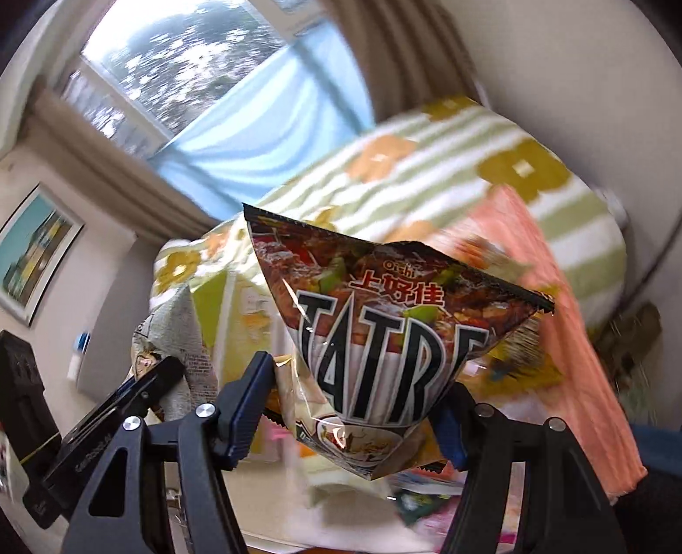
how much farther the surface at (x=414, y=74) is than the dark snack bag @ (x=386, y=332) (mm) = 843
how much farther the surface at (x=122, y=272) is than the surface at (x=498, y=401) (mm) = 937
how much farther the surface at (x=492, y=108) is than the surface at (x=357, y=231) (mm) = 130
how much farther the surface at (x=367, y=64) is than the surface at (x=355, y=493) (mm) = 672
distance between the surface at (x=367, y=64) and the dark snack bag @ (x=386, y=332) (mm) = 1269
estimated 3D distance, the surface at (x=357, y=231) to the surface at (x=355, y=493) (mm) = 638
